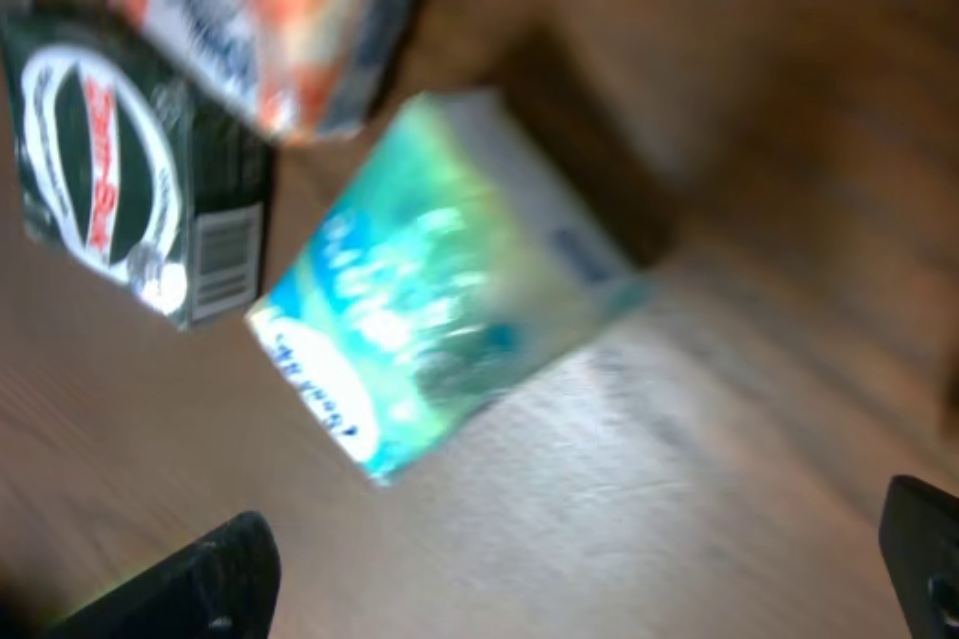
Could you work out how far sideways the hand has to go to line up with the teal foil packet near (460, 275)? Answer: 1.6 cm left
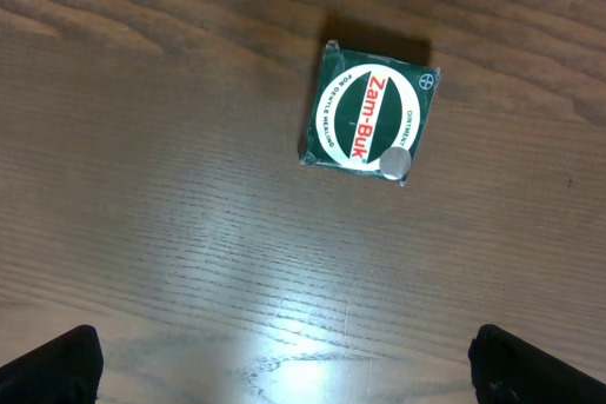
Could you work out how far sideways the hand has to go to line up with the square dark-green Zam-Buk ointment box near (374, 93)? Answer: 4.8 cm right
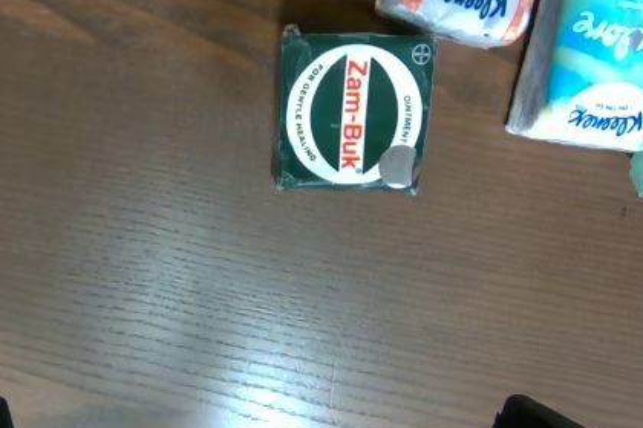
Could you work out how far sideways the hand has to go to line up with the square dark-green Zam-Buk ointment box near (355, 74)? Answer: 4.3 cm right
